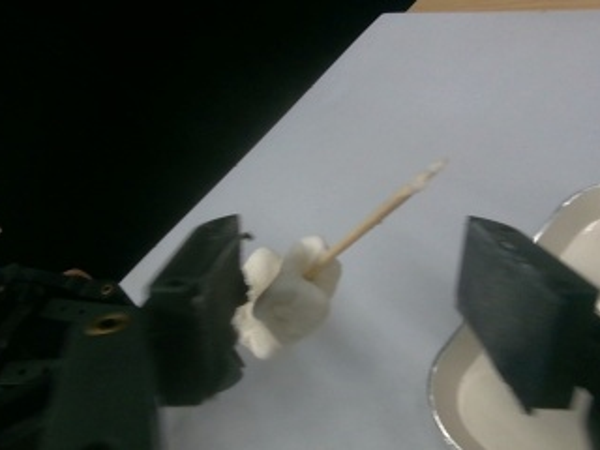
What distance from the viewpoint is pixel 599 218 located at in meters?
0.201

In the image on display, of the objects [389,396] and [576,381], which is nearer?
[576,381]

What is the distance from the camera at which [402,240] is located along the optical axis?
0.880 ft

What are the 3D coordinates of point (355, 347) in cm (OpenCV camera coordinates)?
(3.3, 7.3, 24.2)

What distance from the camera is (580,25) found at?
290 mm

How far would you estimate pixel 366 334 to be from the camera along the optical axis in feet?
0.796

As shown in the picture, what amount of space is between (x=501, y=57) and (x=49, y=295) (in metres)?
0.349

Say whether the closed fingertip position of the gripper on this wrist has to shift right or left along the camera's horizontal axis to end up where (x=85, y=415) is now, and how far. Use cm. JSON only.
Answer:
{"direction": "left", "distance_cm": 3.9}

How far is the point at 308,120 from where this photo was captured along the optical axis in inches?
16.99

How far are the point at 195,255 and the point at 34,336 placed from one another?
153 mm

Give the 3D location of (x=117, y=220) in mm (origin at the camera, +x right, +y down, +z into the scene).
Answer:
(-369, -9, 832)

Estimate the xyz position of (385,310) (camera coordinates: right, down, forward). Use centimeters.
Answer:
(5.2, 5.2, 24.5)

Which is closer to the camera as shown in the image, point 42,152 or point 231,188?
point 231,188

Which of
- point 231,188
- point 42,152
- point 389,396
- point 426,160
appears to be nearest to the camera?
point 389,396

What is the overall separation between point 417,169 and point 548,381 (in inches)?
9.56

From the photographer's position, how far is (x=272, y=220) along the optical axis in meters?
0.365

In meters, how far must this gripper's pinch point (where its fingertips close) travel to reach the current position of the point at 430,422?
0.132

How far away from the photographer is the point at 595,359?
0.065 metres

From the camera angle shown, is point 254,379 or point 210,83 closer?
point 254,379

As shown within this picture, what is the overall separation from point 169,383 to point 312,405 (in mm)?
179

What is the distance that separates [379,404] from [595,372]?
0.165 m

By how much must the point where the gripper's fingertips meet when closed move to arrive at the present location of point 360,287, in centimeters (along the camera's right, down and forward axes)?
(2.8, 3.4, 15.3)

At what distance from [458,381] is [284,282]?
0.342 ft

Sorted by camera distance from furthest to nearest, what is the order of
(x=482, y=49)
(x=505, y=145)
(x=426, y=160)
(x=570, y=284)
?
(x=482, y=49) → (x=426, y=160) → (x=505, y=145) → (x=570, y=284)

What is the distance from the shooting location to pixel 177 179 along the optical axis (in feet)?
2.706

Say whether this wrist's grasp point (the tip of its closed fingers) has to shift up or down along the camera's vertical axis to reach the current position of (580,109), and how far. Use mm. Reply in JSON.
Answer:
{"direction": "up", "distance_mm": 79}

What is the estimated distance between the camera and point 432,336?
0.719 feet
